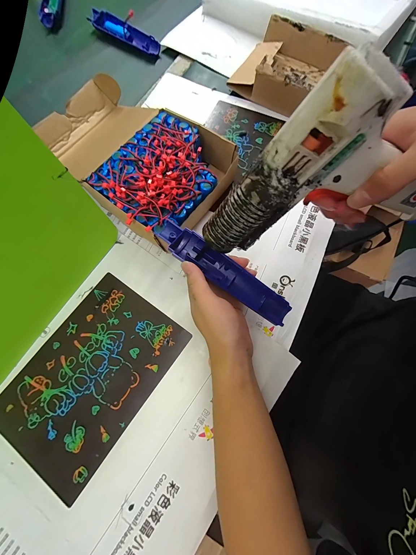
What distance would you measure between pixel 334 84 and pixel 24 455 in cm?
42.9

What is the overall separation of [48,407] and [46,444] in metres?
0.04

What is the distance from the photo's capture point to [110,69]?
460 millimetres

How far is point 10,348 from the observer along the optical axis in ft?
1.70

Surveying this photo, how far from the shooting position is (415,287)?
1040mm

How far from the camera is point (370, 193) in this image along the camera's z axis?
0.18 meters

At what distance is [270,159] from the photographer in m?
0.17

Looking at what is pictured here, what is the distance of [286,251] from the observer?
33.3 centimetres

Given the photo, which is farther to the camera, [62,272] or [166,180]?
[62,272]

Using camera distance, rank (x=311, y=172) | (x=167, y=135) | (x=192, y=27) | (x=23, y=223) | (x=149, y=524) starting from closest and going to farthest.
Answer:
(x=311, y=172) → (x=149, y=524) → (x=167, y=135) → (x=192, y=27) → (x=23, y=223)

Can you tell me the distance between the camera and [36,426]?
27.2 centimetres

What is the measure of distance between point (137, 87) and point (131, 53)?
62mm

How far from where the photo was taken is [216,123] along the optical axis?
0.41 m

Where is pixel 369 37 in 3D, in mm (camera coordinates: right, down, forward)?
(257, -381, 382)

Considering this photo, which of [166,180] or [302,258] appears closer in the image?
[166,180]

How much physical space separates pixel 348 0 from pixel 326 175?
617mm

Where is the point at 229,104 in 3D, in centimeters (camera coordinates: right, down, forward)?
(3.7, -30.2, 41.8)

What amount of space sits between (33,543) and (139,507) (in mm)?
110

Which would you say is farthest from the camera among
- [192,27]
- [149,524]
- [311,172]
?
[192,27]

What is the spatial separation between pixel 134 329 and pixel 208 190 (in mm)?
202

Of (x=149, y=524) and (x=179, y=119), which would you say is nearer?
(x=149, y=524)

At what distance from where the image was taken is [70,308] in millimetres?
313

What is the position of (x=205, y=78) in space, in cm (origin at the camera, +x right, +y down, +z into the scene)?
(-0.4, -36.2, 43.7)
